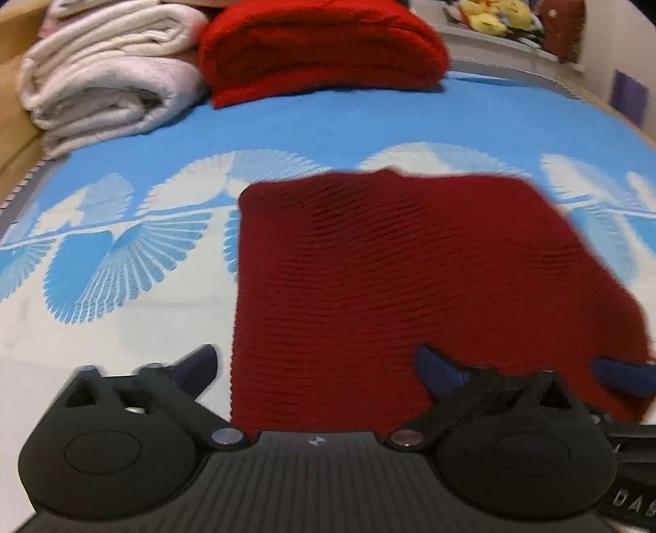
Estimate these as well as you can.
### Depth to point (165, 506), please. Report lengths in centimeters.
It's roughly 3.6 cm from the lens.

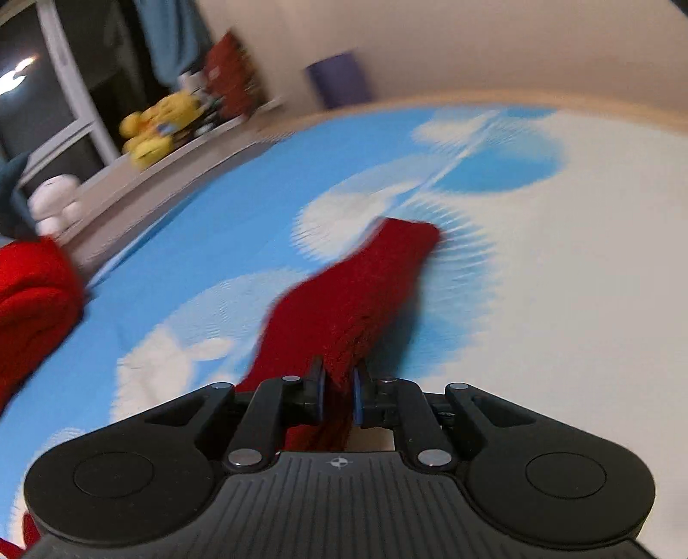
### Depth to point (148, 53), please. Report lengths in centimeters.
It's roughly 127.9 cm from the lens.

